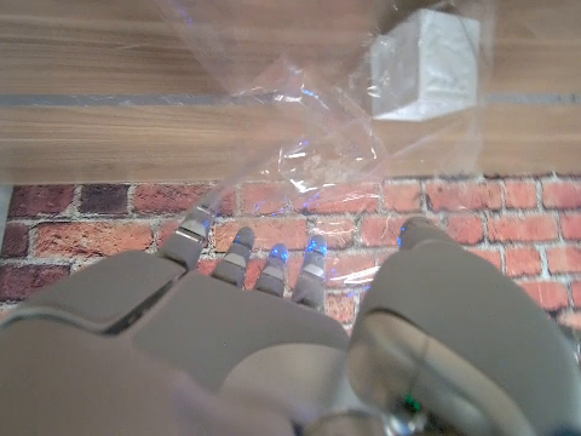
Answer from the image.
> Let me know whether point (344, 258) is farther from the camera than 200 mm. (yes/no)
yes
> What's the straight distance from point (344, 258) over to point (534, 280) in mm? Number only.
433
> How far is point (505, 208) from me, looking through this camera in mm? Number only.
605
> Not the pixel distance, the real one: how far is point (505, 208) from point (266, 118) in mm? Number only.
588
